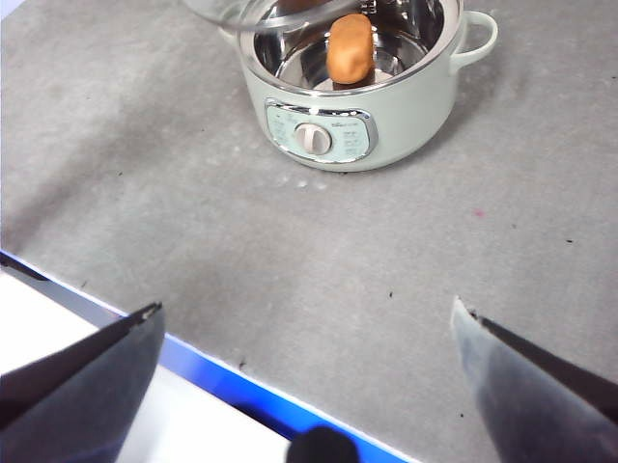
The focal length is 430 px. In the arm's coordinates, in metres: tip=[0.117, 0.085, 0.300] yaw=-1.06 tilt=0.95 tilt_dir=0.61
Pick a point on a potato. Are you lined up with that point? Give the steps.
Potato: pixel (351, 47)
Where the gripper would land, going straight down: (360, 440)
Gap right in the image ≈ 0.016 m (measured parallel to the ground, though from here the point appears left of the landing spot)
Gap up in the image ≈ 0.380 m
Image right, in the arm's axes = (cos(yaw), sin(yaw)) = (cos(-1.06), sin(-1.06)) = (0.489, -0.872)
Image up, in the arm's axes = (-sin(yaw), cos(yaw)) = (0.872, 0.489)
Move = gap right × image right + gap up × image up = 0.016 × (0.489, -0.872) + 0.380 × (0.872, 0.489) = (0.339, 0.172) m
Target = tip + move = (0.117, 0.085) + (0.339, 0.172) = (0.456, 0.257) m
Distance to move = √(0.339² + 0.172²) = 0.380 m
Lined up (within 0.02 m)? 0.380 ≥ 0.02, so no
